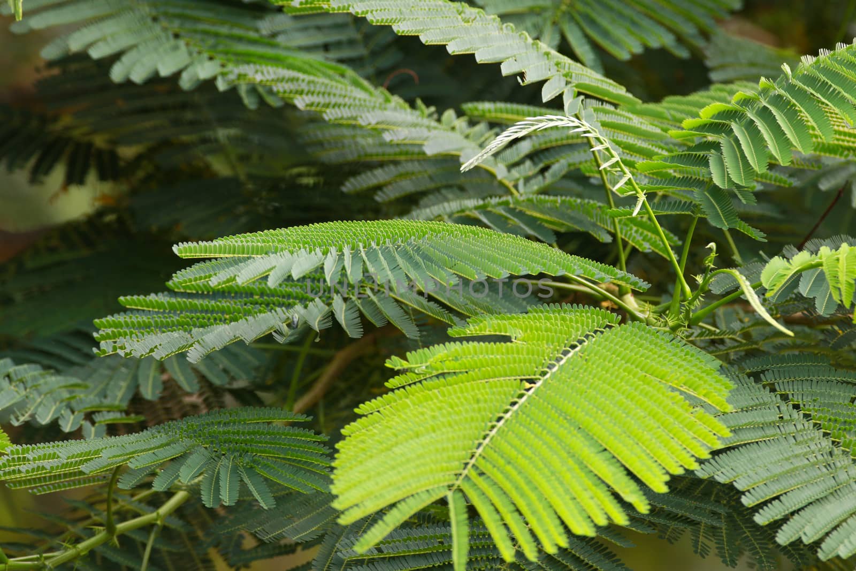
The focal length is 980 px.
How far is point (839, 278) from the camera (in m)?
0.411
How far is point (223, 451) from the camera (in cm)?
49.4
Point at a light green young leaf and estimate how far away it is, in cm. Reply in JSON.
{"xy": [756, 301], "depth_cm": 41.0}
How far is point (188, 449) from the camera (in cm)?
49.0
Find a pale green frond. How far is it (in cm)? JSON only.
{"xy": [530, 425], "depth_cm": 37.8}
